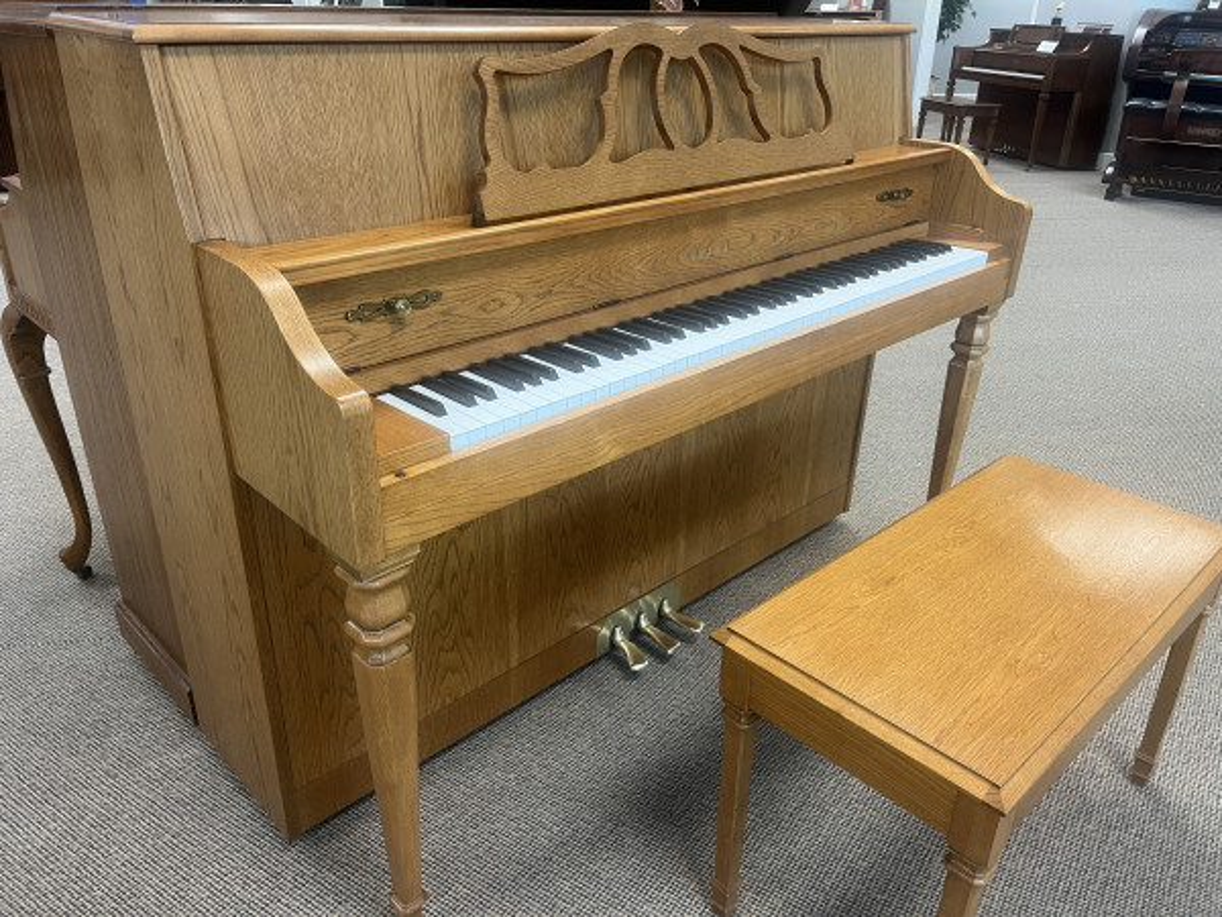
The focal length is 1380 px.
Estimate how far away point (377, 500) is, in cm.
189.9
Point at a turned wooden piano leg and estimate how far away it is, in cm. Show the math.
Location: (958, 398)
Edges: (935, 496), (980, 310)
Size in pixels = sqrt((980 - 935)^2 + (496 - 310)^2) = 191 px
Physical size: about 43.2 cm
Depth = focal length * physical size / size in pixels = 1380 * 43.2 / 191 = 312.1 cm
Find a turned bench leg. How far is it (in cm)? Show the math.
Location: (734, 803)
Edges: (724, 913), (740, 710)
Size in pixels = sqrt((740 - 724)^2 + (913 - 710)^2) = 204 px
Physical size: about 32.7 cm
Depth = focal length * physical size / size in pixels = 1380 * 32.7 / 204 = 221.2 cm
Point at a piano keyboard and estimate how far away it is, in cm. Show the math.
Location: (664, 343)
Edges: (390, 404), (976, 251)
Size in pixels = sqrt((976 - 390)^2 + (404 - 251)^2) = 606 px
Physical size: about 103.4 cm
Depth = focal length * physical size / size in pixels = 1380 * 103.4 / 606 = 235.5 cm
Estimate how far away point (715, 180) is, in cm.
253.4
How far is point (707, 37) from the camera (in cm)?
245.1
